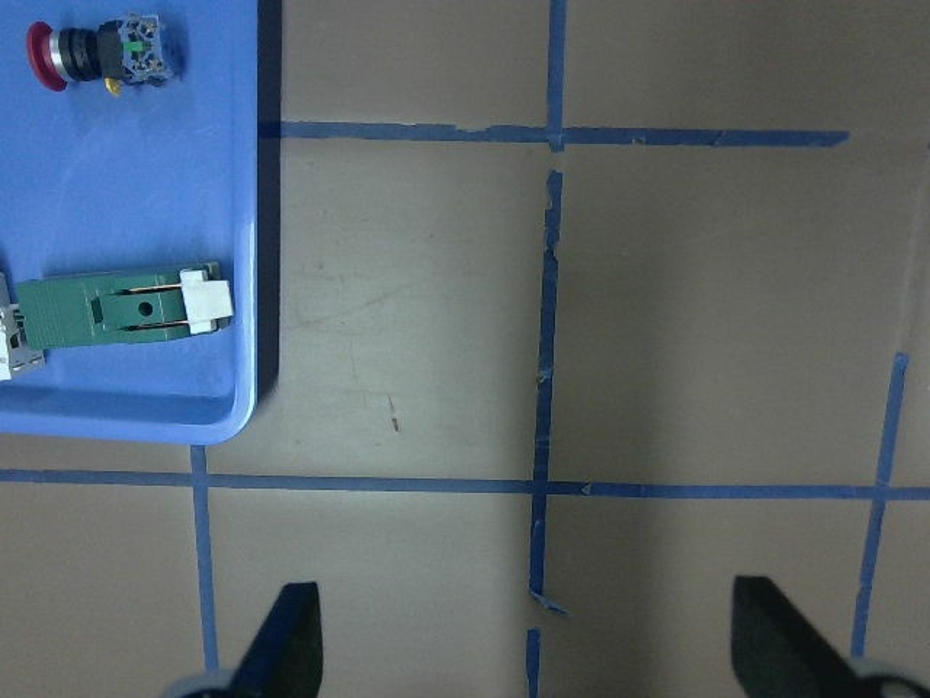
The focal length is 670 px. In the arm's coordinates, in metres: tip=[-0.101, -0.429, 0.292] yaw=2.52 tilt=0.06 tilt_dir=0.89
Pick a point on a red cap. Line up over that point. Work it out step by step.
Red cap: at (37, 39)
Where the gripper would land: (491, 361)
Gap right in the image: about -0.258 m
Gap up in the image: about 0.202 m
Image right, in the arm's axes = (cos(yaw), sin(yaw)) = (cos(2.52), sin(2.52)) = (-0.813, 0.582)
Image up, in the arm's axes = (-sin(yaw), cos(yaw)) = (-0.582, -0.813)
Move = gap right * image right + gap up * image up = -0.258 * (-0.813, 0.582) + 0.202 * (-0.582, -0.813) = (0.092, -0.314) m
Goal = tip + move = (-0.101, -0.429) + (0.092, -0.314) = (-0.009, -0.743) m
Distance to move = sqrt(0.092^2 + (-0.314)^2) = 0.327 m
Lined up already (within 0.02 m)? 0.327 >= 0.02, so no
